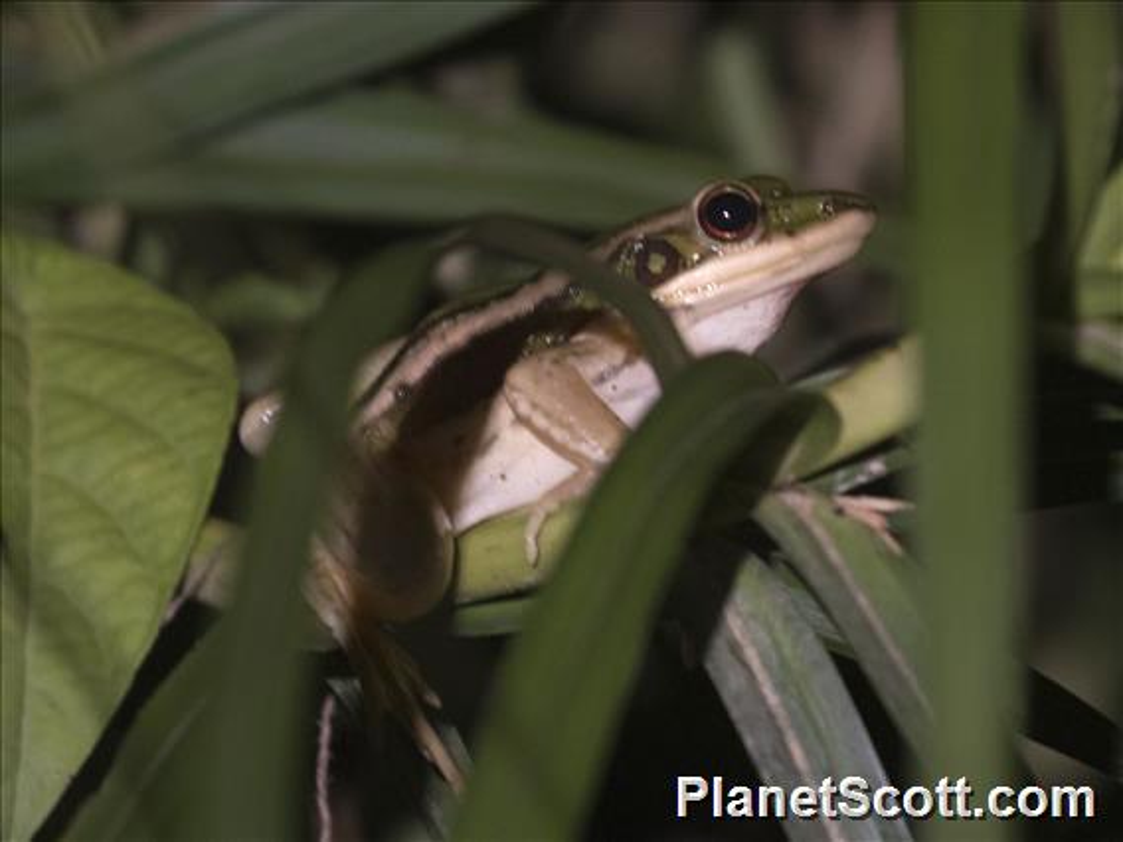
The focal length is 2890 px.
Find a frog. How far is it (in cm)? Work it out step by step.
Pixel: (542, 396)
Opposite edges: (317, 574), (857, 194)
Size in pixels = √((857 − 317)² + (574 − 194)²) = 660 px
Real size ≈ 5.0 cm
Distance = focal length × real size / size in pixels = 2890 × 5.0 / 660 = 21.9 cm
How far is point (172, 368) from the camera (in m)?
0.189
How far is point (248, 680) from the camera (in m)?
0.126
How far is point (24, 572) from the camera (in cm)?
18.0
